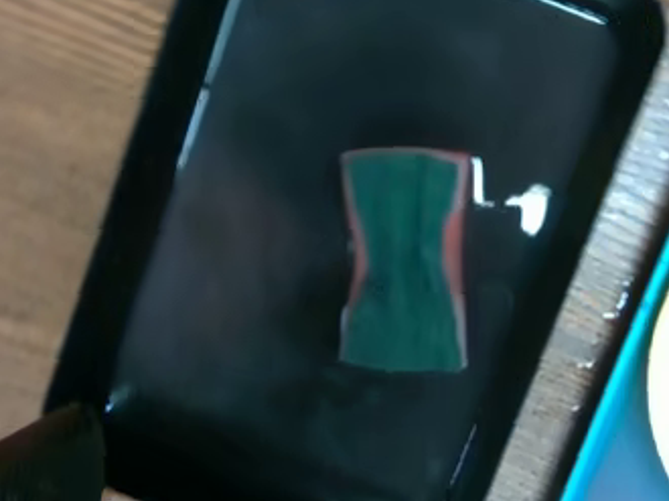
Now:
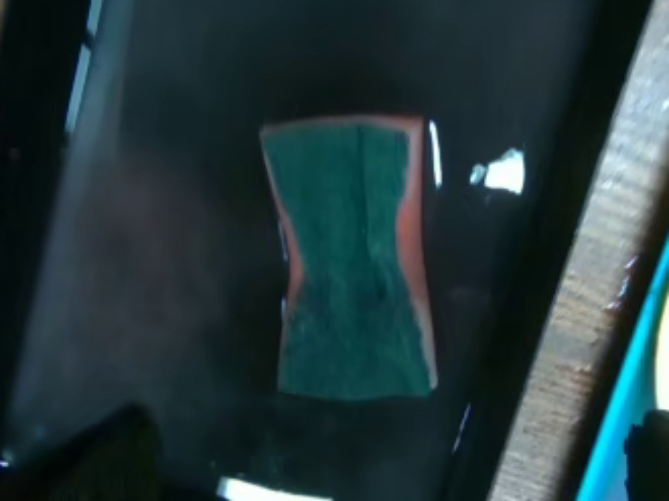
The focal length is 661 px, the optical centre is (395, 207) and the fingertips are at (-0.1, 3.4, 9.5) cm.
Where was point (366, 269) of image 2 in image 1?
[417, 268]
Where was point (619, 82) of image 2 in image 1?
[624, 135]
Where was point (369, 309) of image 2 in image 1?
[418, 300]
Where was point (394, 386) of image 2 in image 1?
[432, 362]
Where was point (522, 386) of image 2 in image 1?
[532, 373]
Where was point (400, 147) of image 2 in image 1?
[452, 175]
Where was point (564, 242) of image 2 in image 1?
[574, 258]
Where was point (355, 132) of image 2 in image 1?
[417, 161]
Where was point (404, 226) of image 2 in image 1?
[449, 237]
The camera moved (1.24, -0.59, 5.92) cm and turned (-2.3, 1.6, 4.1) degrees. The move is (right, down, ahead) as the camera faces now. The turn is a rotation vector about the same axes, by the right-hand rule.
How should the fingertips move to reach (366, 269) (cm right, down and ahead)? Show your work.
Match in image 1: (417, 268)
Lens distortion: small
Corrected for the turn = (417, 268) rotated by (2.3, -1.6, -4.1) degrees = (402, 240)
Shift in x = 402 - 366 = 36 px
Pixels from centre = 402 - 395 = 7 px
Depth = (focal length * move right - pixels from centre * move ahead) / shift = (661 * 1.24 - 7 * 5.92) / 36 = (819.64 - 41.44) / 36 = 778.2 / 36 = 21.6 cm
Right of the camera = (x - centre x) * depth / focal length = (366 - 395) * 21.6 / 661 = -0.9 cm
Down from the camera = (y - centre y) * depth / focal length = (269 - 207) * 21.6 / 661 = 2.0 cm
From the fingertips = (right, down, depth) - fingertips = (-0.9, 2.0, 21.6) - (-0.1, 3.4, 9.5) = (-0.8, -1.4, 12.1) cm
Between the fingers? no
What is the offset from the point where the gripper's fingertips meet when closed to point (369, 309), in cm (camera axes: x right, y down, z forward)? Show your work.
Match in image 1: (418, 300)
Lens distortion: small
Corrected for the turn = (418, 300) rotated by (2.3, -1.6, -4.1) degrees = (405, 272)
Shift in y = 272 - 309 = -37 px
Pixels from centre = 272 - 207 = 65 px
Depth = (focal length * move down - pixels from centre * move ahead) / shift = (661 * (-0.59) - 65 * 5.92) / (-37) = (-389.99 - 384.8) / (-37) = -774.79 / (-37) = 20.9 cm
Right of the camera = (x - centre x) * depth / focal length = (369 - 395) * 20.9 / 661 = -0.8 cm
Down from the camera = (y - centre y) * depth / focal length = (309 - 207) * 20.9 / 661 = 3.2 cm
From the fingertips = (right, down, depth) - fingertips = (-0.8, 3.2, 20.9) - (-0.1, 3.4, 9.5) = (-0.7, -0.2, 11.4) cm
Between the fingers? no
